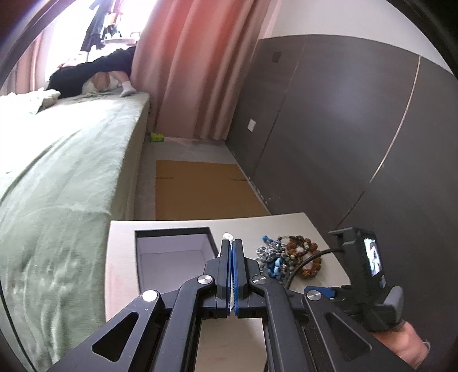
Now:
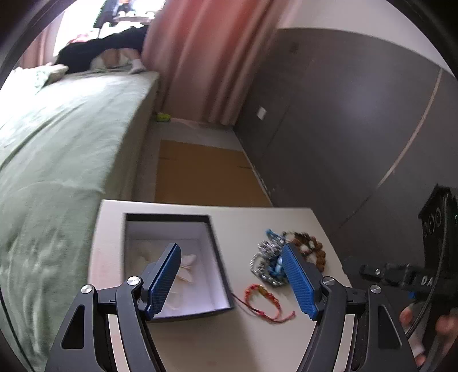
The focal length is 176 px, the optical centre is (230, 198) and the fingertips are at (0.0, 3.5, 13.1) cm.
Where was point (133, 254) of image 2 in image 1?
[144, 267]
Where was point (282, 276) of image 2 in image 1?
[281, 276]
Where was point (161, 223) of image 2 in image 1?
[167, 237]
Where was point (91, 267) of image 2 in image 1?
[106, 281]
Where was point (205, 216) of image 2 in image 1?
[206, 228]
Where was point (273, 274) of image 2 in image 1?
[272, 275]
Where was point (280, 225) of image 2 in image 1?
[275, 231]
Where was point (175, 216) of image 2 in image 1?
[180, 230]
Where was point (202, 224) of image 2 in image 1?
[203, 235]
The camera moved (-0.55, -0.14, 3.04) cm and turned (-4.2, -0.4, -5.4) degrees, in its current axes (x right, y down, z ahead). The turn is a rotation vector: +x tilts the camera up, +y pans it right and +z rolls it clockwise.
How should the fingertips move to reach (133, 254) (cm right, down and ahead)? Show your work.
Match in image 1: (144, 267)
Lens distortion: too large to triangulate
Estimated depth: about 18.9 cm
Right of the camera: about -12.1 cm
Down from the camera: about 7.1 cm
From the fingertips = (right, down, depth) - fingertips = (-12.1, 7.1, 18.9) - (0.0, 3.5, 13.1) = (-12.1, 3.6, 5.8) cm
Between the fingers? no
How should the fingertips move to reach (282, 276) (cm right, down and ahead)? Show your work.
Match in image 1: (281, 276)
Lens distortion: too large to triangulate
Estimated depth: about 23.7 cm
Right of the camera: about 7.9 cm
Down from the camera: about 11.8 cm
From the fingertips = (right, down, depth) - fingertips = (7.9, 11.8, 23.7) - (0.0, 3.5, 13.1) = (7.9, 8.3, 10.6) cm
Between the fingers? no
